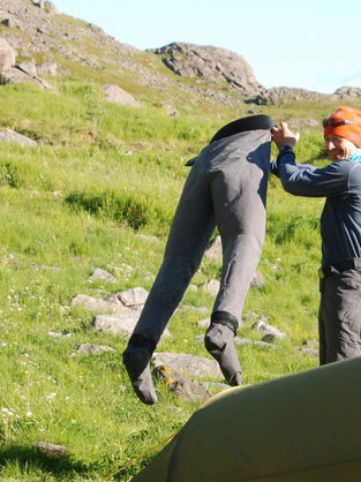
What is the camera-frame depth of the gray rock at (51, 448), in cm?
758.6
